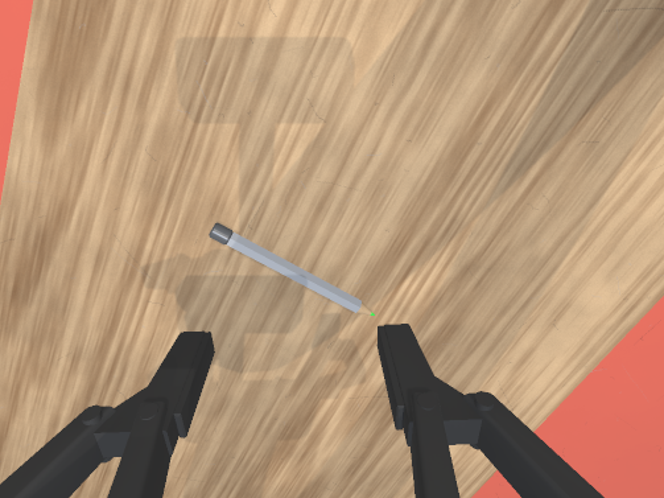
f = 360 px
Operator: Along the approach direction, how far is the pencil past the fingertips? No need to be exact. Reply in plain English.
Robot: Looking down the gripper's axis, the fingertips are behind the pencil by 8 centimeters.
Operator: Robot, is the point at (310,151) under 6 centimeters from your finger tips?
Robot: No.
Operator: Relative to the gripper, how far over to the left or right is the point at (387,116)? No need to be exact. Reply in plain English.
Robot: To line the gripper up with the point at (387,116), it needs to move 4 centimeters to the right.
